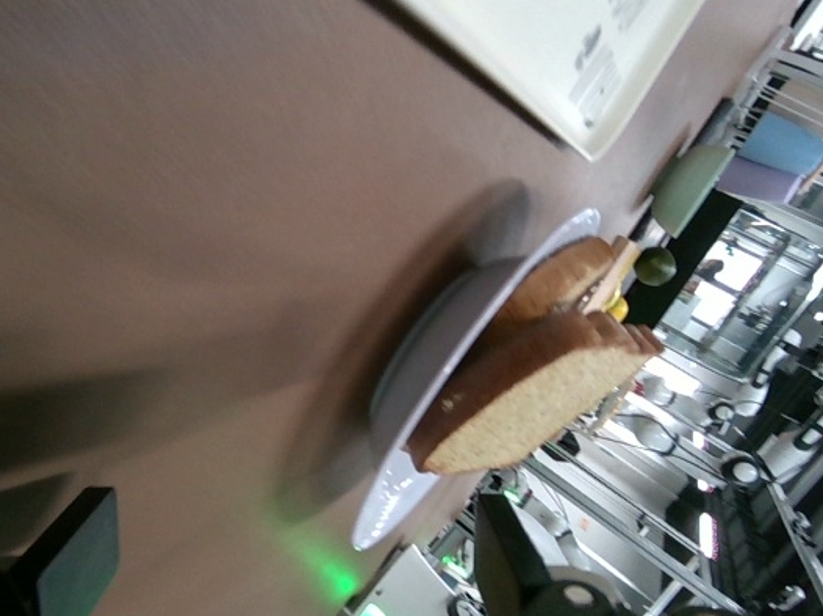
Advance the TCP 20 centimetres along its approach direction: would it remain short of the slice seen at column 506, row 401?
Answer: No
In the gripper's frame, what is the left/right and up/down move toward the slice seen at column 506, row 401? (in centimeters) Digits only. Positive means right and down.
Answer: [+8.3, -0.9]
